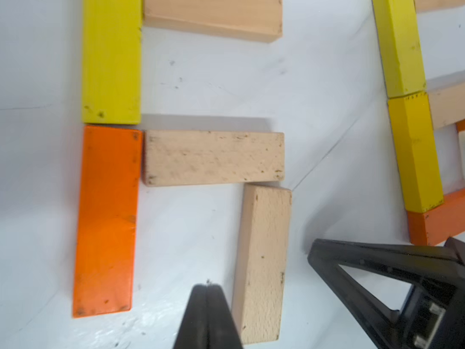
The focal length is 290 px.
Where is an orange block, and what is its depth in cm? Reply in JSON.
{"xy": [107, 221], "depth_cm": 14.6}
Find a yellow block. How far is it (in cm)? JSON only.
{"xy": [111, 27], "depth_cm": 14.5}
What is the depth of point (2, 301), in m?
0.141
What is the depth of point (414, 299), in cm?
16.2
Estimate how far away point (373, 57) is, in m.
0.231
